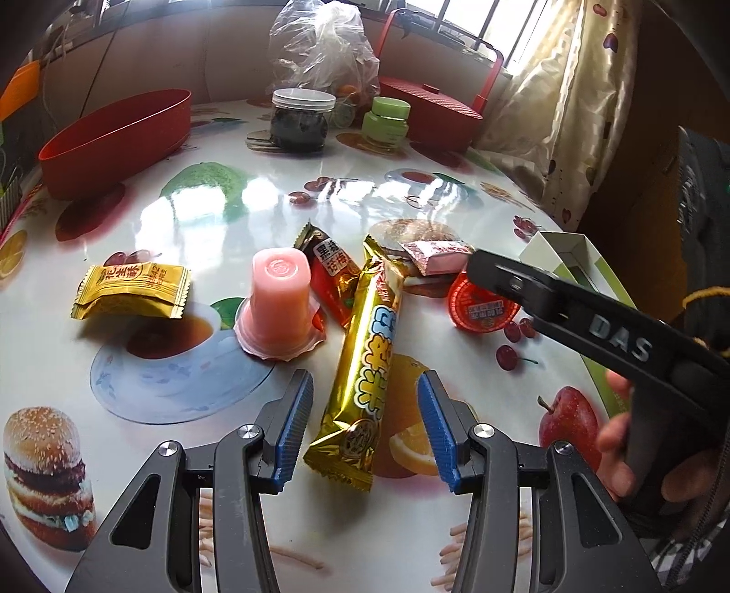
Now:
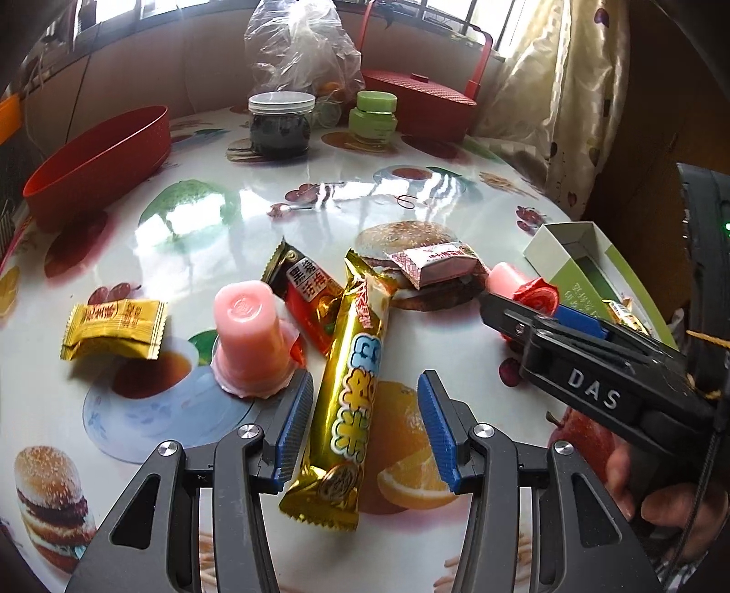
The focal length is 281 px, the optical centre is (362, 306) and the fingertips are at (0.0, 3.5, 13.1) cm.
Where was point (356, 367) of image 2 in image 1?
[376, 333]
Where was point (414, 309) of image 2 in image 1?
[422, 294]
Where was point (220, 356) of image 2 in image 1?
[245, 318]
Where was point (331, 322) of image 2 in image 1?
[350, 297]
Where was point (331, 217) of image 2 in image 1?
[344, 210]
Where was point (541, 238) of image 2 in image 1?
[536, 244]
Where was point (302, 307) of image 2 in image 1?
[325, 281]
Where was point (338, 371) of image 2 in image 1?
[359, 336]
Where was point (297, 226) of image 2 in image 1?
[316, 213]
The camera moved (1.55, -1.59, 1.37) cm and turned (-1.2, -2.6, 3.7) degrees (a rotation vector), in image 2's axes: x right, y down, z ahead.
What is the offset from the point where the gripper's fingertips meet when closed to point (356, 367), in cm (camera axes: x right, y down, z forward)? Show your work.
Same point in image 1: (376, 333)
Lens distortion: small
Without the rotation = (376, 333) rotated by (1.2, 2.6, -3.7) degrees = (390, 326)
Shift in y = 326 - 367 = -41 px
Pixels from centre = 326 - 306 = 20 px
Depth = (focal length × move down - pixels from centre × move ahead) / shift = (281 × (-1.59) - 20 × 1.37) / (-41) = (-446.79 - 27.4) / (-41) = -474.19 / (-41) = 11.6 cm
Right of the camera = (x - centre x) × depth / focal length = (356 - 362) × 11.6 / 281 = -0.2 cm
Down from the camera = (y - centre y) × depth / focal length = (367 - 306) × 11.6 / 281 = 2.5 cm
From the fingertips = (right, down, depth) - fingertips = (-0.2, 2.5, 11.6) - (0.0, 3.5, 13.1) = (-0.2, -1.0, -1.5) cm
Would the fingertips close on that exact spot? maybe
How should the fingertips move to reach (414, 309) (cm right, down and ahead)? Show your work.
Same point in image 1: (422, 294)
Lens distortion: small
Without the rotation = (422, 294) rotated by (1.2, 2.6, -3.7) degrees = (434, 284)
Shift in y = 284 - 309 = -25 px
Pixels from centre = 284 - 306 = -22 px
Depth = (focal length × move down - pixels from centre × move ahead) / shift = (281 × (-1.59) - (-22) × 1.37) / (-25) = (-446.79 - (-30.14)) / (-25) = -416.65 / (-25) = 16.7 cm
Right of the camera = (x - centre x) × depth / focal length = (414 - 362) × 16.7 / 281 = 3.1 cm
Down from the camera = (y - centre y) × depth / focal length = (309 - 306) × 16.7 / 281 = 0.2 cm
From the fingertips = (right, down, depth) - fingertips = (3.1, 0.2, 16.7) - (0.0, 3.5, 13.1) = (3.1, -3.3, 3.6) cm
Would the fingertips close on that exact spot? no
